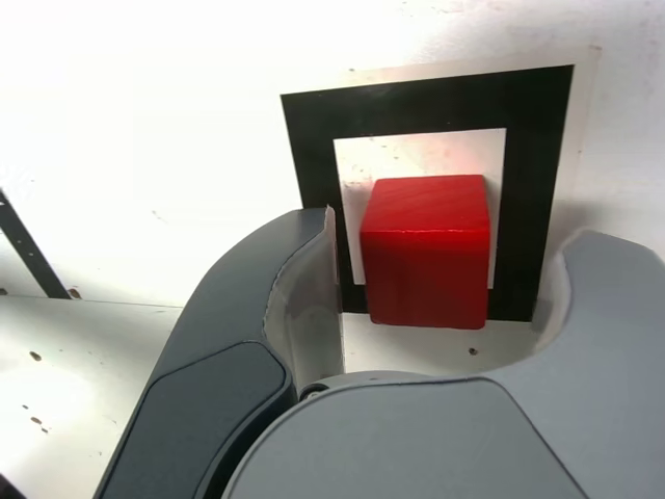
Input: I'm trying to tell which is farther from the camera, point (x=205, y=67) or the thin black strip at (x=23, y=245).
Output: The thin black strip at (x=23, y=245) is further.
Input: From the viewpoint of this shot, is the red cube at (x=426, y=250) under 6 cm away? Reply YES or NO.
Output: NO
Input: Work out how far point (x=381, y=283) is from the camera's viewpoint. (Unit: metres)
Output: It's roughly 0.135 m from the lens.
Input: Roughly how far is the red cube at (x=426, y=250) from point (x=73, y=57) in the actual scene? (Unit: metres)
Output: My estimate is 0.160 m.
